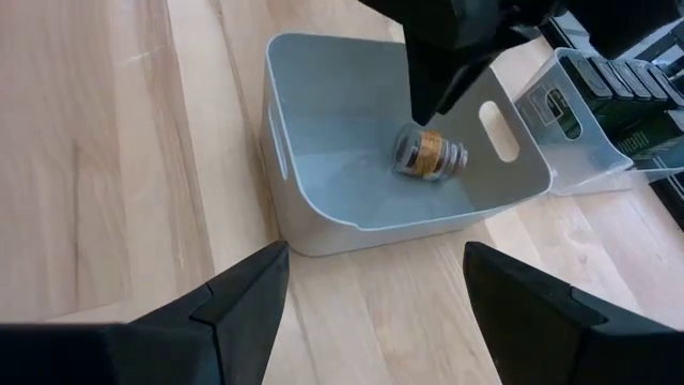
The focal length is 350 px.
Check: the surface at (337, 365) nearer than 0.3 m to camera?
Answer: yes
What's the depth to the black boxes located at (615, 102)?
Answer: 0.34 m
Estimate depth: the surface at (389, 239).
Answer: 0.24 m
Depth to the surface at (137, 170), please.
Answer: 0.23 m
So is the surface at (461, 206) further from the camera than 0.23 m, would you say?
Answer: yes
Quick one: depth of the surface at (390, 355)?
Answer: 0.23 m
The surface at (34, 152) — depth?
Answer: 0.22 m
